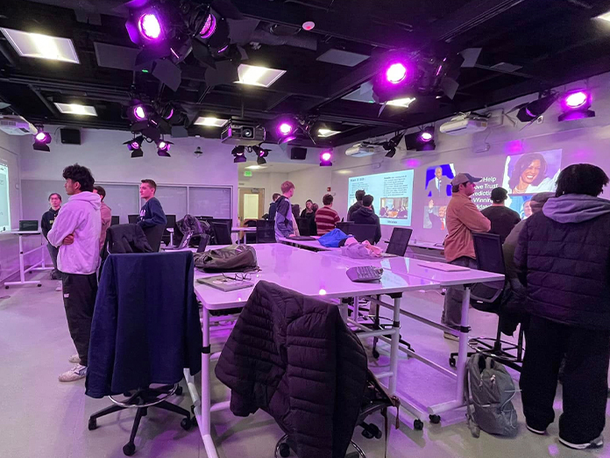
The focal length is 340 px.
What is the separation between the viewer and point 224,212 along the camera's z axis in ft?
28.4

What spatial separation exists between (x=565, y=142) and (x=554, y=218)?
10.6 ft

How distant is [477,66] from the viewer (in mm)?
3782

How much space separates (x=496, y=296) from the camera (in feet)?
8.61

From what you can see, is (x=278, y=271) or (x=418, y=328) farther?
(x=418, y=328)

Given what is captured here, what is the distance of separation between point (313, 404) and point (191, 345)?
907 millimetres

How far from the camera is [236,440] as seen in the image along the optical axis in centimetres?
199

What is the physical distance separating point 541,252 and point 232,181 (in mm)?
7412

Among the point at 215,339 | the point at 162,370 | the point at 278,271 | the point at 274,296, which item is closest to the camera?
the point at 274,296

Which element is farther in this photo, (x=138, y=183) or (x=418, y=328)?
(x=138, y=183)

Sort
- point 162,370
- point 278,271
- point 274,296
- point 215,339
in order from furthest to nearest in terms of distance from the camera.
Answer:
point 215,339, point 278,271, point 162,370, point 274,296

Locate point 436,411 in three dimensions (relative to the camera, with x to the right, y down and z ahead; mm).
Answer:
(856, 1184, 2242)

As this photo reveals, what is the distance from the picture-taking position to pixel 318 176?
10.1 m

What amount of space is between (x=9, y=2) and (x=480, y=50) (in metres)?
4.33

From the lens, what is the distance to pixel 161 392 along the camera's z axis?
210cm

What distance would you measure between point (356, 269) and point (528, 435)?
153cm

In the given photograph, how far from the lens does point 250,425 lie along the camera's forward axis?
2.14 metres

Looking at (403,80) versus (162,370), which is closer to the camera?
(162,370)

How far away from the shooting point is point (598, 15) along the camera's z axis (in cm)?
289

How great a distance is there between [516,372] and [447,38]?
9.86ft

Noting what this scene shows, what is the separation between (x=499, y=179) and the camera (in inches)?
207

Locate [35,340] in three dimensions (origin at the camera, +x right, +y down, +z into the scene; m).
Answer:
(-2.70, 1.12, 3.32)

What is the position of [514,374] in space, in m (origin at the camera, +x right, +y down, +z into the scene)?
(1.78, 1.24, 2.96)
